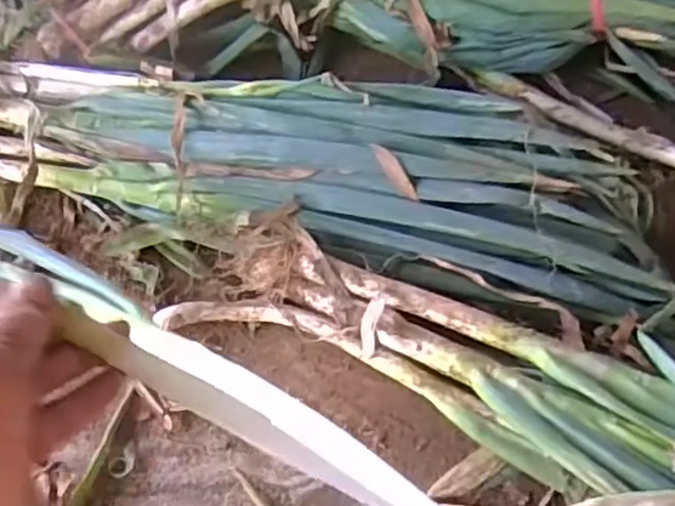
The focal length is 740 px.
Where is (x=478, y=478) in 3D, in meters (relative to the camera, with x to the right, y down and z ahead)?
(0.139, 0.222, 0.725)

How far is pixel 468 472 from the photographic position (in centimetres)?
72.8

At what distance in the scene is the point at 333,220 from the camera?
0.830 m

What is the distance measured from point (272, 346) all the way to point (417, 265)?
182mm

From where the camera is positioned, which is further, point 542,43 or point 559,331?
point 542,43

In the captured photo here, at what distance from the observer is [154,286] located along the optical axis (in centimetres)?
83.2

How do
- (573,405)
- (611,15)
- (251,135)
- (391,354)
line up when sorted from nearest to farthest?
(573,405), (391,354), (251,135), (611,15)

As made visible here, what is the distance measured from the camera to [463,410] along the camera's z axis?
28.76 inches

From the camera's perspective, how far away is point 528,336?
74.8 cm

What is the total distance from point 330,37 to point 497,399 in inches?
22.43

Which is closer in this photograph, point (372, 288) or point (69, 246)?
point (372, 288)

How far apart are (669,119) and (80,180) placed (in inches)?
29.49

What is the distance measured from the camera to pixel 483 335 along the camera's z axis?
752 mm

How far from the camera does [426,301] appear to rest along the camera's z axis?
0.770 meters

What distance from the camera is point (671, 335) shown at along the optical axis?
0.809 metres

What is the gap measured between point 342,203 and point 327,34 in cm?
31.7

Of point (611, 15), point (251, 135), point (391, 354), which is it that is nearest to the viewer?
point (391, 354)

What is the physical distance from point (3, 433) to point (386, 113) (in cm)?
67.1

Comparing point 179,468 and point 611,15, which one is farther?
point 611,15

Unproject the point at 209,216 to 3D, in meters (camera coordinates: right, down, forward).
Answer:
(-0.147, -0.041, 0.844)

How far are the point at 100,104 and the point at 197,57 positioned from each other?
0.563 ft

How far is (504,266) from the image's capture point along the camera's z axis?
0.795 m

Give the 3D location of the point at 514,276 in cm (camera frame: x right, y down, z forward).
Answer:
(18.5, 2.5, 79.1)
